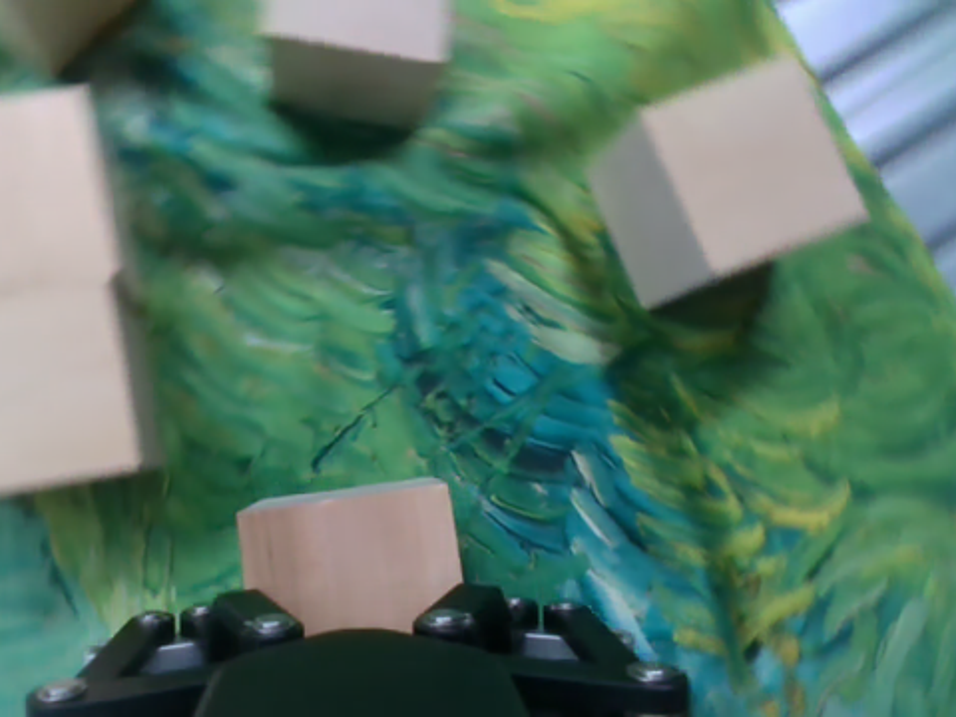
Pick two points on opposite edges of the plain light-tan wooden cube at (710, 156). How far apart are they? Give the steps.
Real size ~ 6.1 cm
Opposite edges: (685, 94), (755, 265)
Size in pixels = sqrt((755 - 685)**2 + (265 - 94)**2) = 185 px
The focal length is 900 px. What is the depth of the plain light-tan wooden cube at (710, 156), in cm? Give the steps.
Distance = focal length * real size / size in pixels = 900 * 6.1 / 185 = 29.7 cm
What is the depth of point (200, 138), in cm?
32.9
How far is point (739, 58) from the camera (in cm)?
36.3
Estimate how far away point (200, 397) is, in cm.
32.2
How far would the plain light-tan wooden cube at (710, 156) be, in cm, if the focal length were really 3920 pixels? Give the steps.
Distance = focal length * real size / size in pixels = 3920 * 6.1 / 185 = 129.3 cm
